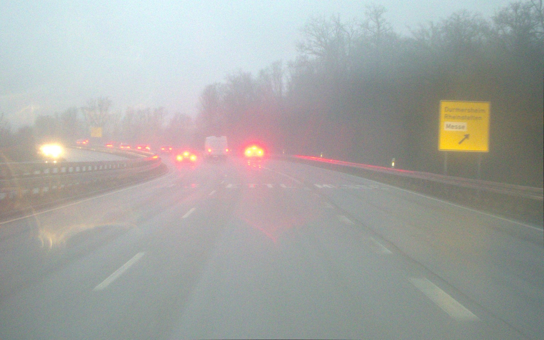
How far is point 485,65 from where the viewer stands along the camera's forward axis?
1703 inches

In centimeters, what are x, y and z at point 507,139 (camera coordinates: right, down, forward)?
(1059, -121, 4324)

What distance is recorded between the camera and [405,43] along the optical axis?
43.6m

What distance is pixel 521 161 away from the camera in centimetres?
4312

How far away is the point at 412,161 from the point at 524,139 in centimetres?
500

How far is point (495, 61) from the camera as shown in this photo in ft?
142

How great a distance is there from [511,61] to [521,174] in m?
5.00

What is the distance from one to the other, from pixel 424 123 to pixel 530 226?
652 centimetres

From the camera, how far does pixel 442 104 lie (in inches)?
1715

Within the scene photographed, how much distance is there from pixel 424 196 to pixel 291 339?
36636 millimetres

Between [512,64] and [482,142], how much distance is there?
3647 millimetres

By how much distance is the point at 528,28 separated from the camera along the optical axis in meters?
42.8

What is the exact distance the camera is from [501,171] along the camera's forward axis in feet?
142

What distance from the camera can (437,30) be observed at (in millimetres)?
43316

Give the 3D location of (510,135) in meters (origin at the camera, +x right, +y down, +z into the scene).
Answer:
(10.71, -1.36, 43.18)

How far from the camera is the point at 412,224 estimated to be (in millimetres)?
43837

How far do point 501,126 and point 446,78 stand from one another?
127 inches

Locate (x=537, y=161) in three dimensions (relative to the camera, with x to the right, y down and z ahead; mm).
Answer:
(11819, -205, 42937)
